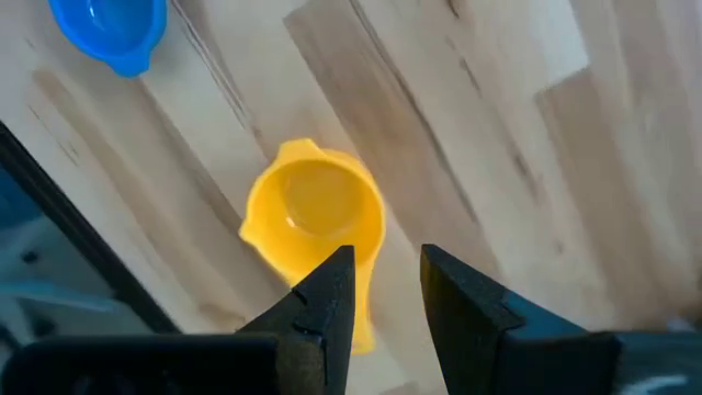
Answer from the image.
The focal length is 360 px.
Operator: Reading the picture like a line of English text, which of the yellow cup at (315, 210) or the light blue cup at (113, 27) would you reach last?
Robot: The yellow cup.
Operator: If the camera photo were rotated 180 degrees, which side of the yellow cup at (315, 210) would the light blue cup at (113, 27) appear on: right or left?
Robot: Right.
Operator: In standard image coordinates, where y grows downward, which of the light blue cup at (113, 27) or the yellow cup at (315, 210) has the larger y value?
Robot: The yellow cup.
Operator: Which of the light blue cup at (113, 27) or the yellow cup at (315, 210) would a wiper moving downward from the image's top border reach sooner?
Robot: The light blue cup.
